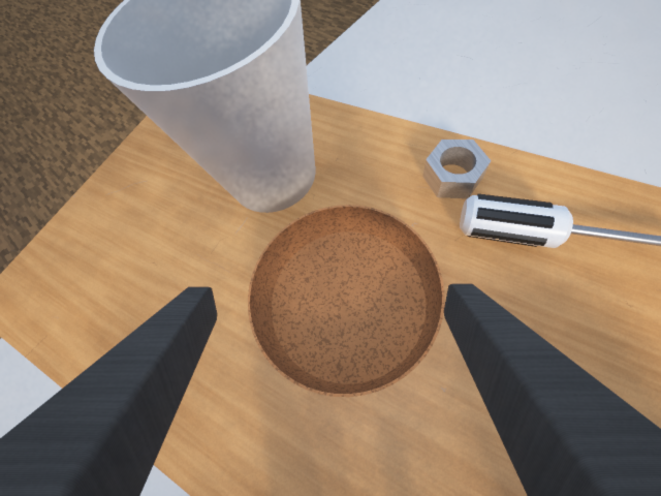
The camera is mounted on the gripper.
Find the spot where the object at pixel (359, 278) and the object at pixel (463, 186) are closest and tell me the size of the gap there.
0.038 meters.
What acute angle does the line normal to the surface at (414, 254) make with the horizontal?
17 degrees.
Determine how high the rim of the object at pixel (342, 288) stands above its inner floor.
0.022 meters.
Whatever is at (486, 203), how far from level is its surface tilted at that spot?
6 degrees.
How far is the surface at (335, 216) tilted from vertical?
8 degrees.
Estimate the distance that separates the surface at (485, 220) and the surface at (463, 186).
0.029 meters.
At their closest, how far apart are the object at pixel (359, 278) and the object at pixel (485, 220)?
0.028 meters.
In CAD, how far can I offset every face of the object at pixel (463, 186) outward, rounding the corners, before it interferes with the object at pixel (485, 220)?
0.006 meters.
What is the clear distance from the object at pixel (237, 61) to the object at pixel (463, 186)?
0.070 meters.
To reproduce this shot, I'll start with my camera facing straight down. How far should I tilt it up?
26 degrees.
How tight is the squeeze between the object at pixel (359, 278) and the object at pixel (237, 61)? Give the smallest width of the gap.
0.024 meters.
